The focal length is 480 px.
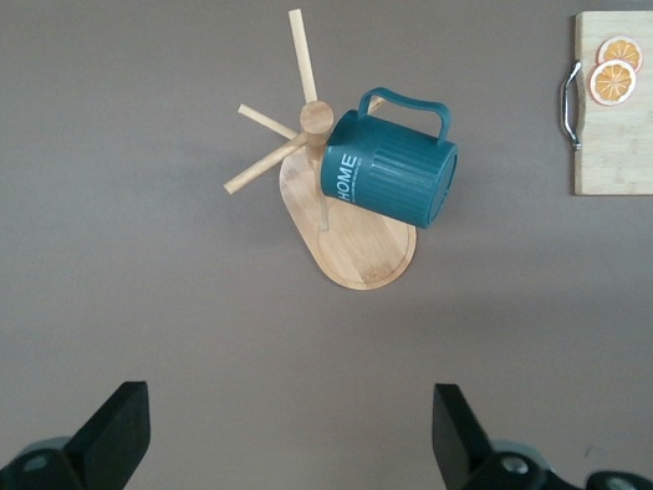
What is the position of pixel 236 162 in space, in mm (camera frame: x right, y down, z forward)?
(-118, -110, 633)

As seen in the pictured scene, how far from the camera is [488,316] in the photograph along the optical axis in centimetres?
65.4

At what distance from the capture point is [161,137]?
0.628m

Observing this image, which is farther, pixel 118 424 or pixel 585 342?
pixel 585 342

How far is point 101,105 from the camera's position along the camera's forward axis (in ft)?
2.045

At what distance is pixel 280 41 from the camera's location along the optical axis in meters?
0.625

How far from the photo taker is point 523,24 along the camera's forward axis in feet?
2.071

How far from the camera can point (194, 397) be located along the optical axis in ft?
2.134

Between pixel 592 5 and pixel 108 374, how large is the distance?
813mm

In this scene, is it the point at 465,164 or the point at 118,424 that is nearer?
the point at 118,424

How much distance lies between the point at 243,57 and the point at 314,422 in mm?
496

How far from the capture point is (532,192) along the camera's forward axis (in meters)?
0.646

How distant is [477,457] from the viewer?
116 mm

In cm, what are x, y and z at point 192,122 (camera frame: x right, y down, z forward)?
(-17.7, -16.2, 62.8)

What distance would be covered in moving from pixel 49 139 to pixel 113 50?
5.74 inches

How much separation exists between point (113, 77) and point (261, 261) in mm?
311

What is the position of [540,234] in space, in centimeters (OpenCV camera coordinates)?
(28.8, -1.5, 64.9)

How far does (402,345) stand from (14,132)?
58.7cm

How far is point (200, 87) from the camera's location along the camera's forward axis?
626 millimetres

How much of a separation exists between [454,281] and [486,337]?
0.290 feet
